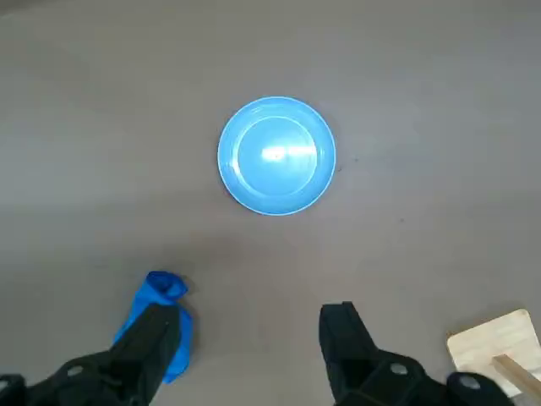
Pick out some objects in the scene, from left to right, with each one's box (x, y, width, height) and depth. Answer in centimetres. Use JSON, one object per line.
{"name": "blue plate", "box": [217, 96, 119, 120], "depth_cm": 56.5}
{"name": "wooden dustpan", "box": [447, 309, 94, 95], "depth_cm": 61.4}

